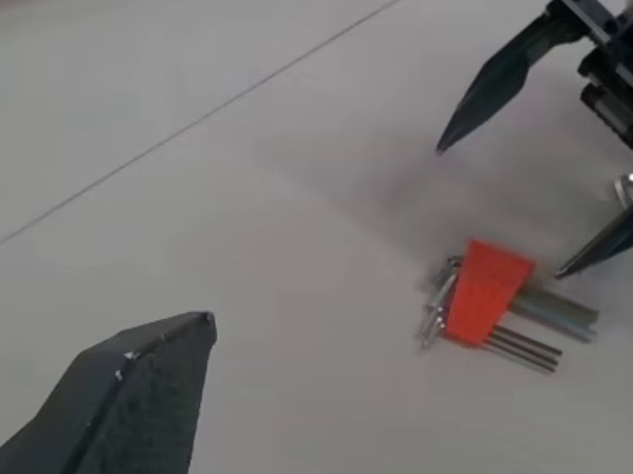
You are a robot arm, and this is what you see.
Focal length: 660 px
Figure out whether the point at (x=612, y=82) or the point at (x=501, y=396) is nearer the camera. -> The point at (x=501, y=396) is the nearer one.
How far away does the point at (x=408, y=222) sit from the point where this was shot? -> It's 28.5 cm away.
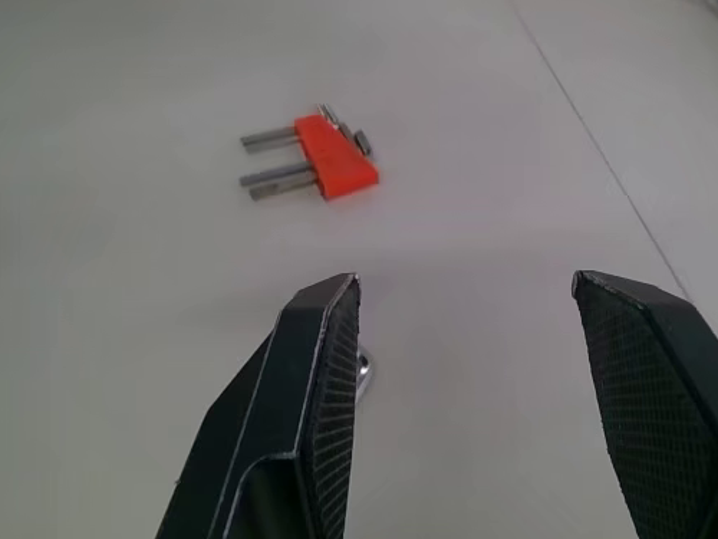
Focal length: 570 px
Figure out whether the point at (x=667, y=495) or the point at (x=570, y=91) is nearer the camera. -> The point at (x=667, y=495) is the nearer one.
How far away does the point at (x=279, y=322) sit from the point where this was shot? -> It's 7.6 cm away.
